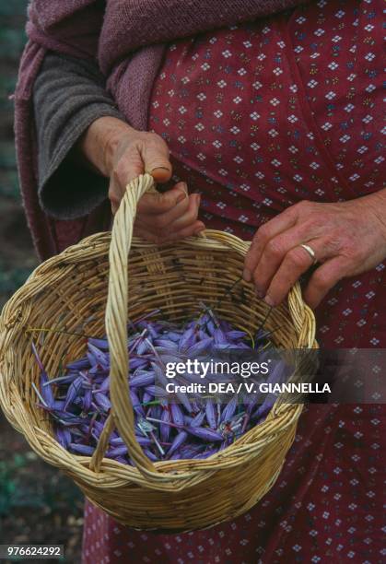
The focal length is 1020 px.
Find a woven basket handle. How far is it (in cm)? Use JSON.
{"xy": [120, 321], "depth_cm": 84.3}
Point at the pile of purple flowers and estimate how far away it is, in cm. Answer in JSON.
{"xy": [150, 393], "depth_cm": 103.0}
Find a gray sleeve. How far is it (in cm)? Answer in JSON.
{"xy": [63, 130], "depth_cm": 109.8}
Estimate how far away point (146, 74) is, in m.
1.03
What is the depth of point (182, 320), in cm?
113.6
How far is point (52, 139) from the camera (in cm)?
110.5
